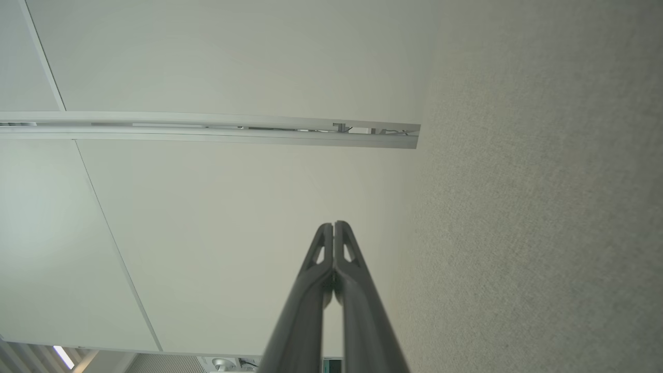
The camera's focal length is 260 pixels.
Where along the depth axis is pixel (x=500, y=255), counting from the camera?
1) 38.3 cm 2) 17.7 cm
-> 2
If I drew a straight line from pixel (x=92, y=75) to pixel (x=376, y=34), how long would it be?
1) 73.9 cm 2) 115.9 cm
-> 1
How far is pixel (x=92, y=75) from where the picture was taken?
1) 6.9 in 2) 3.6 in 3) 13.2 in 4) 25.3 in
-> 4
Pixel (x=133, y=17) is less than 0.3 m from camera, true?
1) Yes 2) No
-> 2
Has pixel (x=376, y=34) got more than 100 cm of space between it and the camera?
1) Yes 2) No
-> 2
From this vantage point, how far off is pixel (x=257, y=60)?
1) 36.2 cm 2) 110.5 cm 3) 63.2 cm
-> 3
